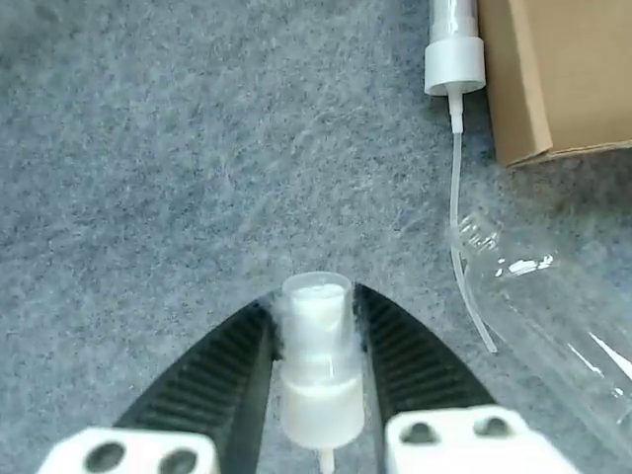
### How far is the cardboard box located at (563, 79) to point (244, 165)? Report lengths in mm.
135

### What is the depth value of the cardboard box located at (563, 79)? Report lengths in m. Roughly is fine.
0.18

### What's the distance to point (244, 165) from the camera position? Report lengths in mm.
195

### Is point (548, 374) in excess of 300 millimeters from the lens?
No.

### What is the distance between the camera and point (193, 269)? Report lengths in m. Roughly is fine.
0.20

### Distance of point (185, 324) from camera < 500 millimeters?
Yes.

